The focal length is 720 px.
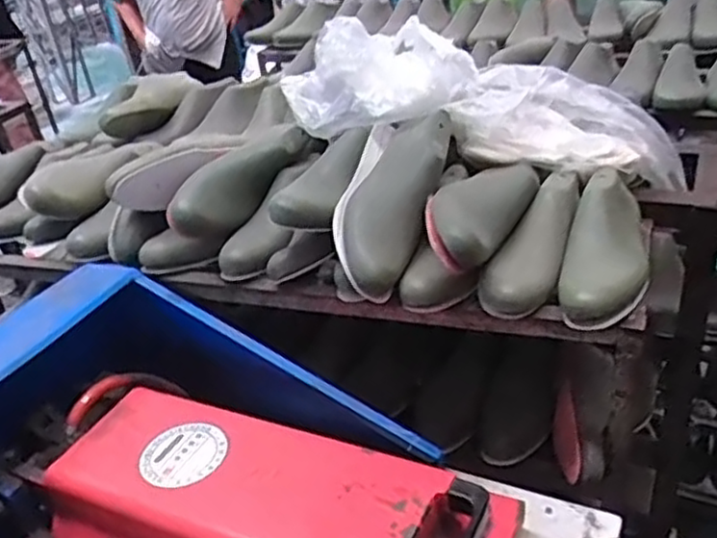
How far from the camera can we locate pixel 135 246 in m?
0.997

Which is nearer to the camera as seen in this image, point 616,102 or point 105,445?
point 105,445

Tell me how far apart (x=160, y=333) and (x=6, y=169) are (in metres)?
0.444

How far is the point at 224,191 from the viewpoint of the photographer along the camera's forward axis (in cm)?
100.2

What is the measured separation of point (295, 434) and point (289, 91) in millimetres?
531

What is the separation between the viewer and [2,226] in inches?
44.60

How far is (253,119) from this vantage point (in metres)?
1.361

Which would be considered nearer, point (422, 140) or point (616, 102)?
point (422, 140)

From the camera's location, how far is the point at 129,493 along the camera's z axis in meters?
0.743

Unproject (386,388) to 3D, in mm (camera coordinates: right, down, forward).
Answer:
(44, 190, 1142)

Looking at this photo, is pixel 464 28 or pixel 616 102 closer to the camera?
pixel 616 102

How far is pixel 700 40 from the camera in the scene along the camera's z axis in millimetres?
1564

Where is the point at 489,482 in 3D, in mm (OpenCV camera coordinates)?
(159, 259, 869)

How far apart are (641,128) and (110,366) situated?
819 millimetres

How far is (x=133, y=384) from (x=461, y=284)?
17.08 inches

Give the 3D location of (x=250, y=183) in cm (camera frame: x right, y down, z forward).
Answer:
(-15.5, -12.3, 103.9)

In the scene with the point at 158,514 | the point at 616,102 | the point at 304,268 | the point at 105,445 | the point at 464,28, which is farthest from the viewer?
the point at 464,28

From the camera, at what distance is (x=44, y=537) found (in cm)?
80.6

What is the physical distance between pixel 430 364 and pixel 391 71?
434mm

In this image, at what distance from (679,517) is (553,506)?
3.521 feet

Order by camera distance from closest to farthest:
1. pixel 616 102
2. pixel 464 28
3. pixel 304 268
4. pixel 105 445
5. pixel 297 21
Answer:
pixel 105 445 < pixel 304 268 < pixel 616 102 < pixel 464 28 < pixel 297 21

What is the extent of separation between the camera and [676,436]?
1.612 meters

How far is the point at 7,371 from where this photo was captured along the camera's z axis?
0.784 metres
